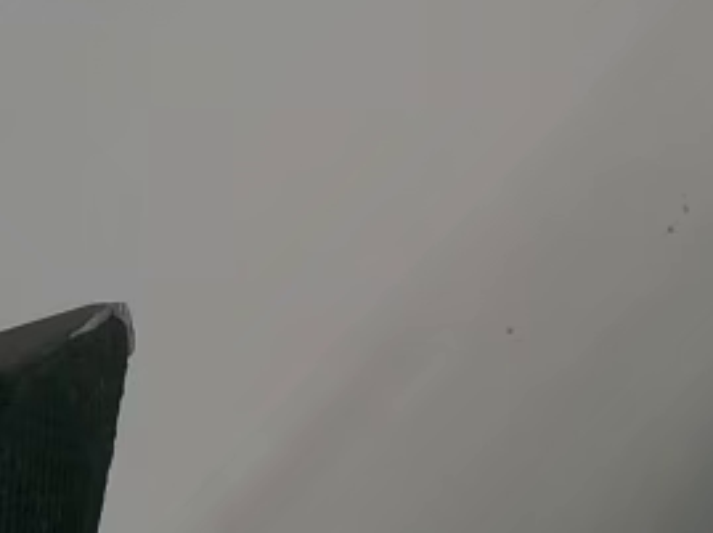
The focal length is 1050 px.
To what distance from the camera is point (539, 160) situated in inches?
7.31

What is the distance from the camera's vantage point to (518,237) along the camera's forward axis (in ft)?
0.589

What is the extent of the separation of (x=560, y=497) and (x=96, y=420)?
0.082 meters

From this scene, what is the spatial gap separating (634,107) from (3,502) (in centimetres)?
14.1

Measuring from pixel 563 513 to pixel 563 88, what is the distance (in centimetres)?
8.0

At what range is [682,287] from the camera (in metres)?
0.164

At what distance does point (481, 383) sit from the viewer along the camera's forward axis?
169 millimetres

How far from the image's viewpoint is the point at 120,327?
0.104 metres

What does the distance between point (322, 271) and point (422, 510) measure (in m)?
0.048

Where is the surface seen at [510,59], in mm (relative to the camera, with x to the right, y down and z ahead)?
(29, -40, 198)

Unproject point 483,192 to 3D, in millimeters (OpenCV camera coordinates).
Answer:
(23, -13, 186)

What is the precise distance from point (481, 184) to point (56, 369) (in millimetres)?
115

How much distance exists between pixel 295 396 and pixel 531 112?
2.64 inches

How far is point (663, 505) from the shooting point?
0.144 meters

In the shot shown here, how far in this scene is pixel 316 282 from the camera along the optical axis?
0.616ft

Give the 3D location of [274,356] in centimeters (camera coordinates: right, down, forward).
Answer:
(-1.4, 1.6, 18.3)

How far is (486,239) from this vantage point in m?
0.181

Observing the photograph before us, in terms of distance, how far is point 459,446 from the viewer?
0.540 ft
